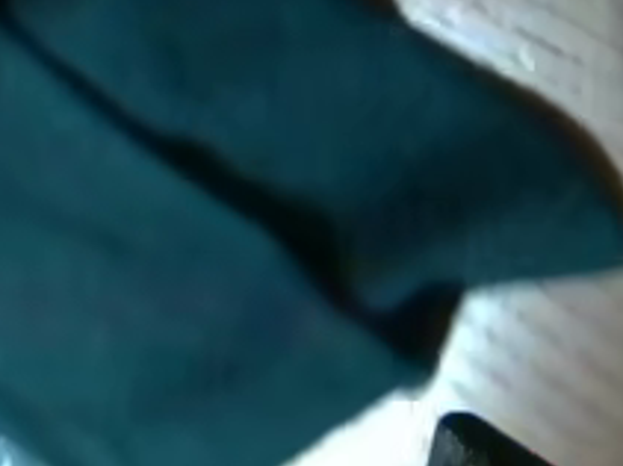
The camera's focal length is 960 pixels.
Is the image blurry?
Yes, it is blurry.
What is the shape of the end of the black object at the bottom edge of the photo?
The end of the black object is rounded.
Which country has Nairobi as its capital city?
Nairobi is the capital city of Kenya.
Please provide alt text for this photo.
A blurry close-up shows dark teal fabric with a deep fold lying on a pale surface.
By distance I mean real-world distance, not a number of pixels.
Quick check: how far is point (211, 322) from point (373, 95)? Roughly is fine.
40 millimetres
Work out how far point (606, 414) is from the dark teal garment located at (63, 160). Roughly is fine.
93 millimetres
How far is point (373, 95) from where the picture was taken? Roughly is fine.
139 millimetres
